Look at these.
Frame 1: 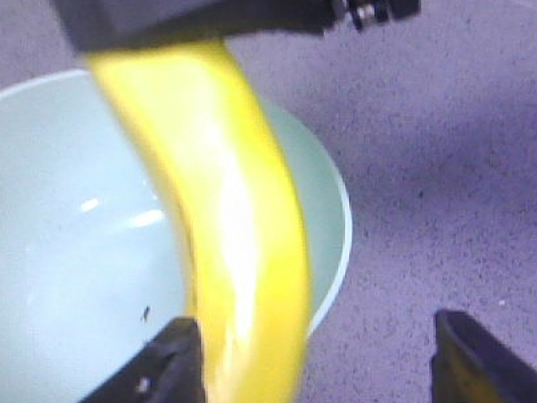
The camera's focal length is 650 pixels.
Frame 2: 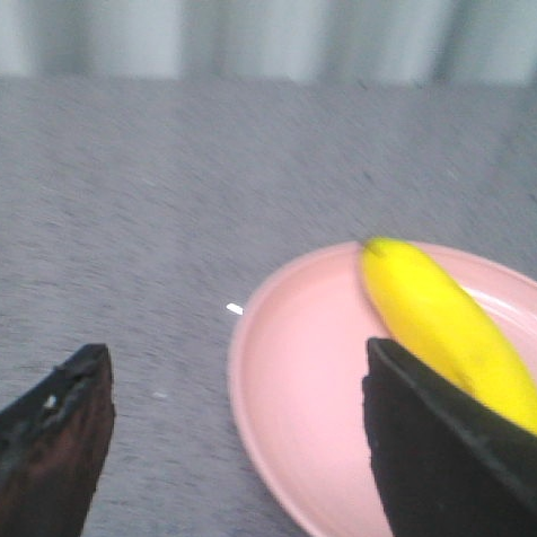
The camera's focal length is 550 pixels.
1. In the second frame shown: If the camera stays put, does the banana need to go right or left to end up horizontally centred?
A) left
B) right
A) left
